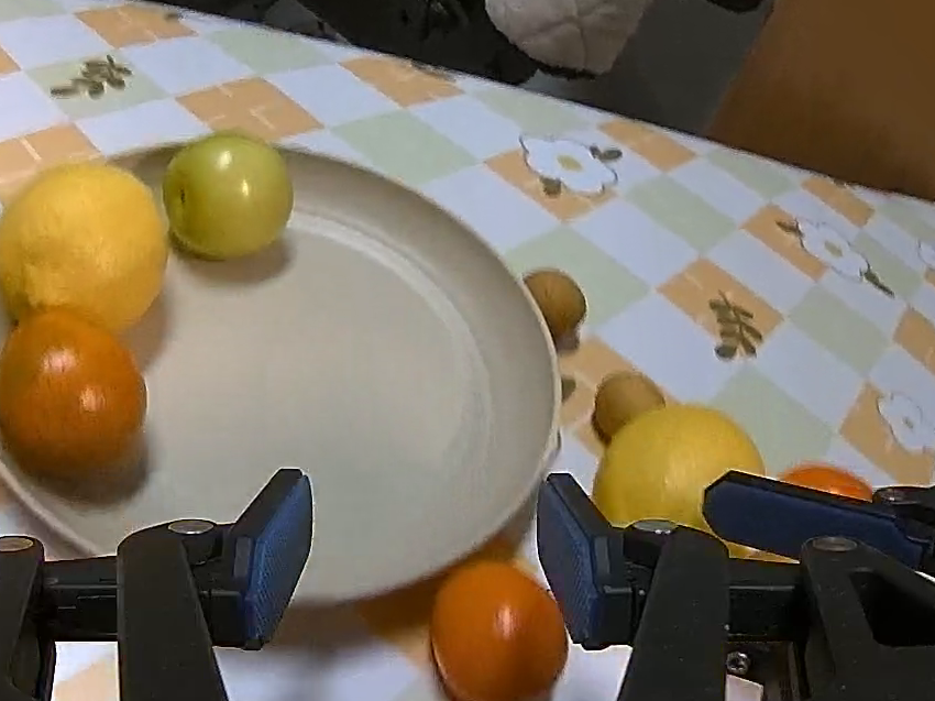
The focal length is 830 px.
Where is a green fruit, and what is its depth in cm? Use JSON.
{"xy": [228, 194], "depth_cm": 27.8}
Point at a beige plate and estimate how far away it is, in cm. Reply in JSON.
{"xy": [398, 390], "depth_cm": 27.8}
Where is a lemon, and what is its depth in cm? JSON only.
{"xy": [79, 247], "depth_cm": 22.2}
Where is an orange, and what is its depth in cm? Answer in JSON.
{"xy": [68, 395], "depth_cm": 19.9}
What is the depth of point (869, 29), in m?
0.598
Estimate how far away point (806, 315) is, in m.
0.399
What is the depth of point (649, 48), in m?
1.191
